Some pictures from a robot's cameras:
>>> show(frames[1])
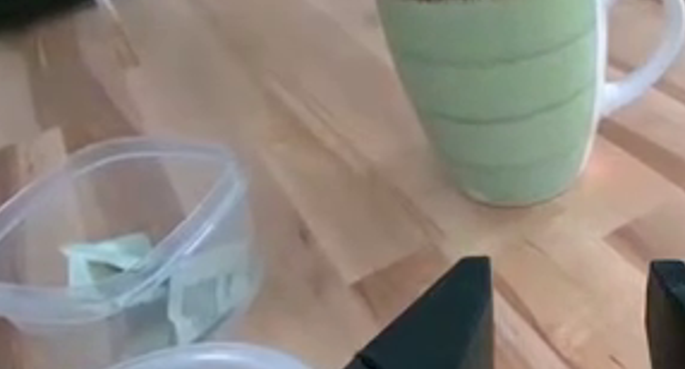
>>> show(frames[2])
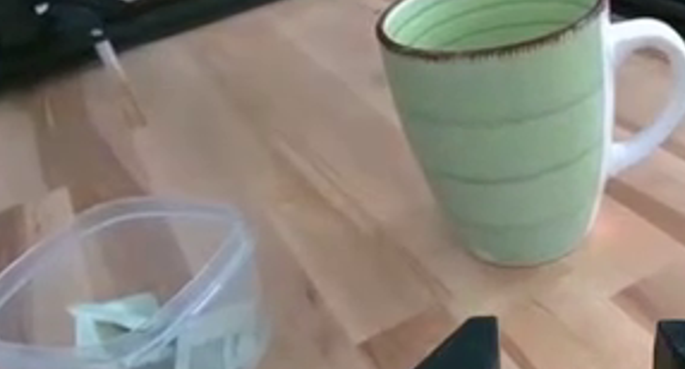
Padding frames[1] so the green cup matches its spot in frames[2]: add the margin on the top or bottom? top
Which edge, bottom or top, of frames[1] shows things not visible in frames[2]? bottom
